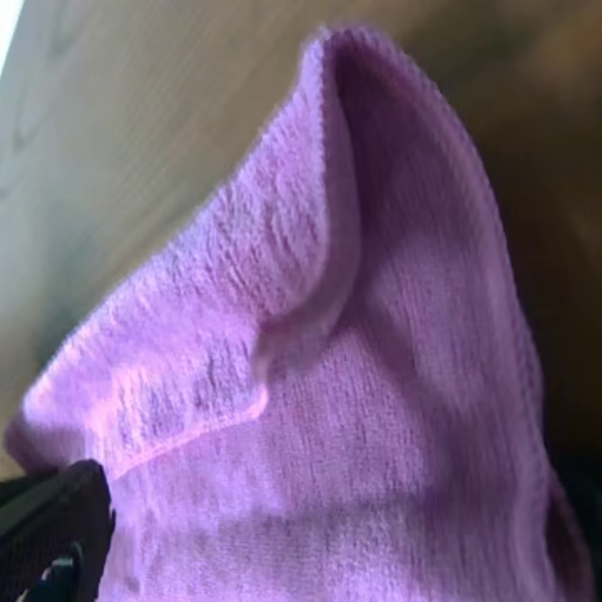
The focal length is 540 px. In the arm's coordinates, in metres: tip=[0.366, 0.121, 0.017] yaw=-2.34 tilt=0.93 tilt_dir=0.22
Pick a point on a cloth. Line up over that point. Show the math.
Cloth: pixel (295, 383)
Spot straight below the gripper: (407, 472)
Offset right in the picture ~ -0.034 m
Offset up in the picture ~ 0.015 m
Picture right, in the arm's axes = (cos(yaw), sin(yaw)) = (cos(-2.34), sin(-2.34)) = (-0.696, -0.718)
Picture up, in the arm's axes = (-sin(yaw), cos(yaw)) = (0.718, -0.696)
Move = offset right * picture right + offset up * picture up = -0.034 * (-0.696, -0.718) + 0.015 * (0.718, -0.696) = (0.034, 0.014) m
New position = tip + move = (0.366, 0.121) + (0.034, 0.014) = (0.400, 0.135) m
Distance to move = sqrt(0.034**2 + 0.014**2) = 0.037 m
Lined up before the move (within 0.02 m)? 0.037 >= 0.02, so no
